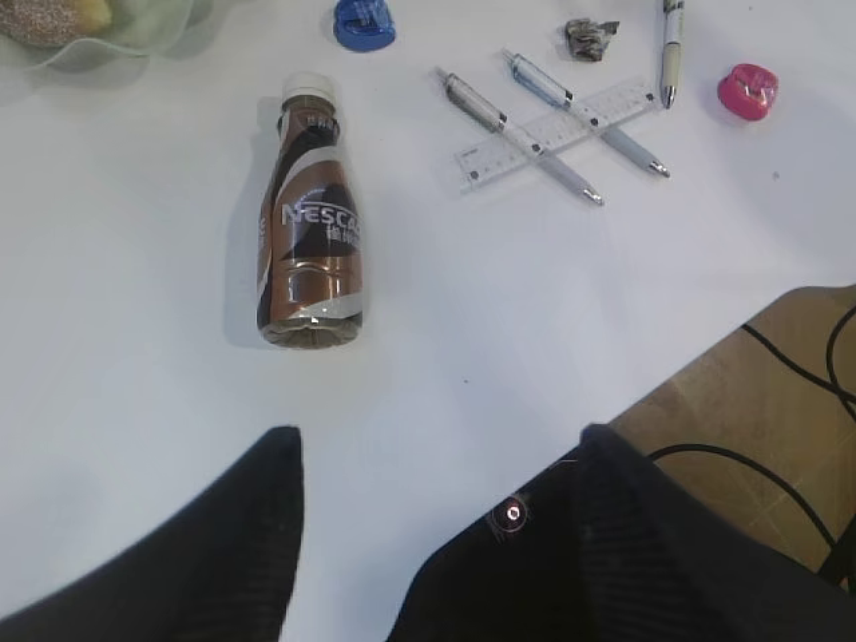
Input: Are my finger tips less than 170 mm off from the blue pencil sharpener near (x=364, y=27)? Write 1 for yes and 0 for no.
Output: 0
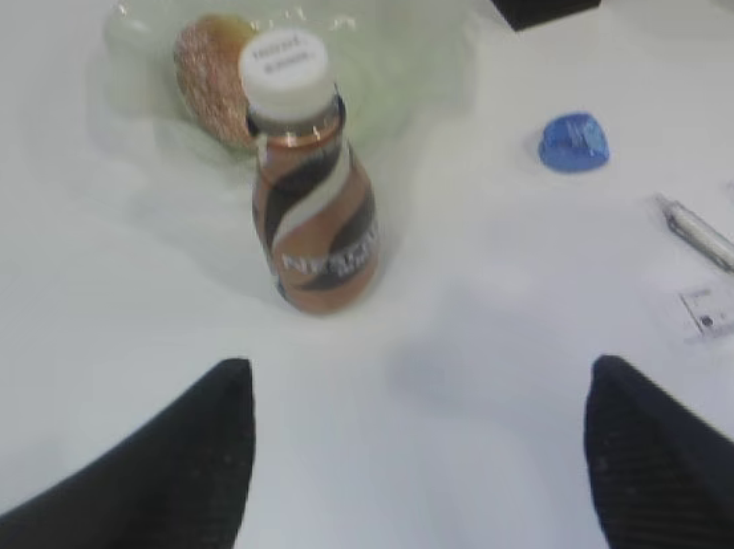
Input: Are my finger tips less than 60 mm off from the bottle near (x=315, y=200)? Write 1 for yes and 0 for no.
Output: 0
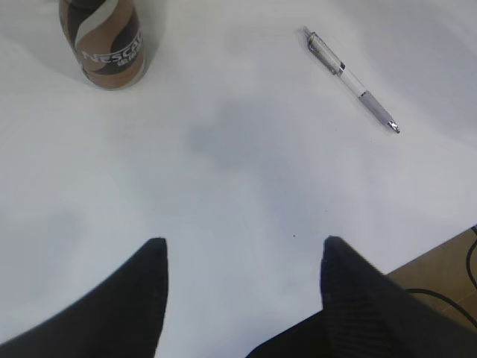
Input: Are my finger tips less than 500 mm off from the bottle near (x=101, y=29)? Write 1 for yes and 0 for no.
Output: 1
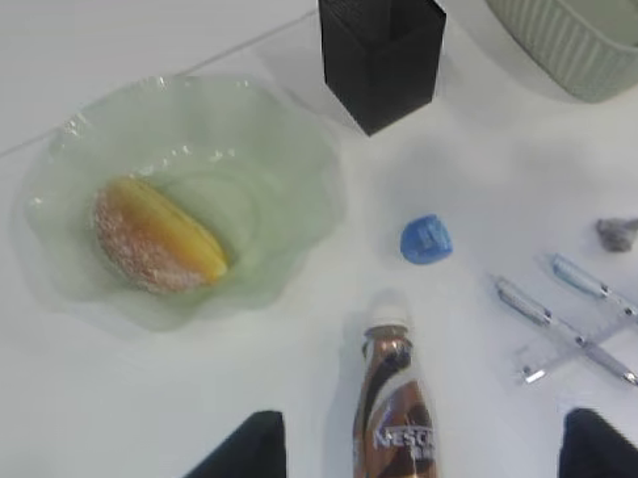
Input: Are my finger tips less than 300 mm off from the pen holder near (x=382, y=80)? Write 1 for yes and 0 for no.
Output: 0
